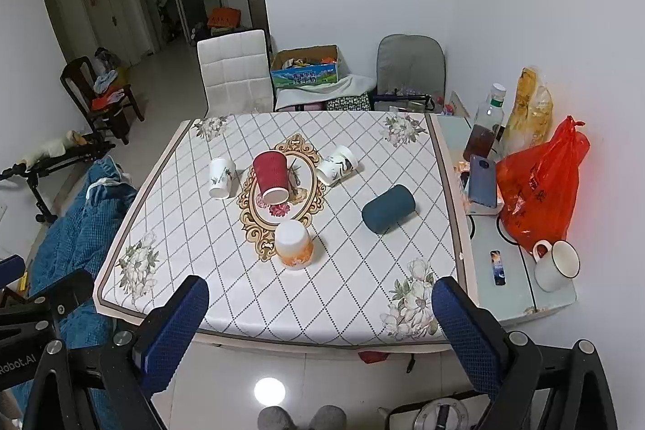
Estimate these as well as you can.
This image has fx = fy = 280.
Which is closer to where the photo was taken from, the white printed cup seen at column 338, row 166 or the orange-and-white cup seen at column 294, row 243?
orange-and-white cup
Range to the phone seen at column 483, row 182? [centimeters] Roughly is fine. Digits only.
64
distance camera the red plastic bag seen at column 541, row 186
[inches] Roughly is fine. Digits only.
21
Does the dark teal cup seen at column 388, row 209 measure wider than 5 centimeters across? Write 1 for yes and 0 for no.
1
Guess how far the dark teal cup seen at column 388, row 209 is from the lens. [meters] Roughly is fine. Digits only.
0.61
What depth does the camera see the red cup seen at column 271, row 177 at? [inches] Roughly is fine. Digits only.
27
